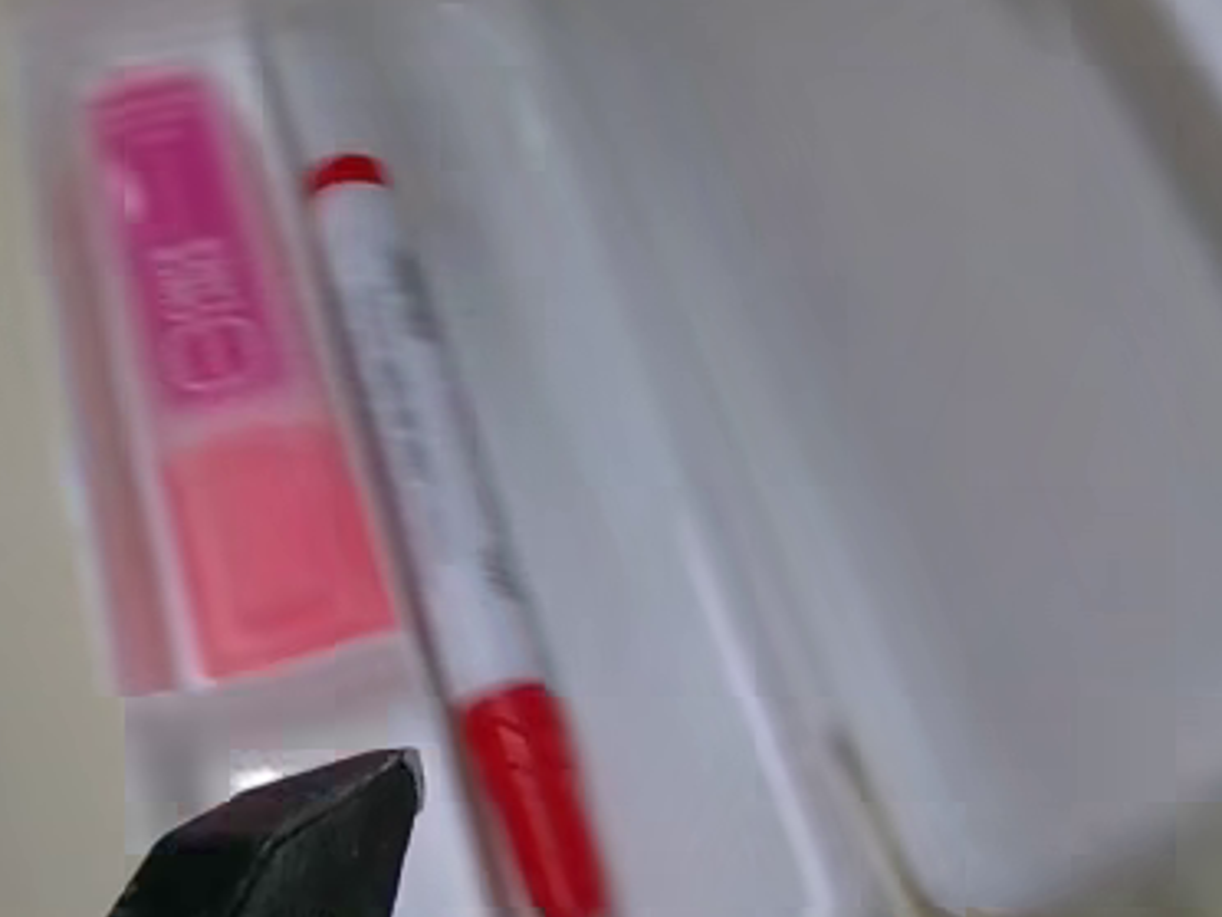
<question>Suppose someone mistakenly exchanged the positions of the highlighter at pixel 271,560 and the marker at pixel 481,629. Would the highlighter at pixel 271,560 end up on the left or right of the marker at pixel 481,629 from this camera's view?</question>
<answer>Right</answer>
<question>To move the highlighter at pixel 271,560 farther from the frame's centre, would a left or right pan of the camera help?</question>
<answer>Right</answer>
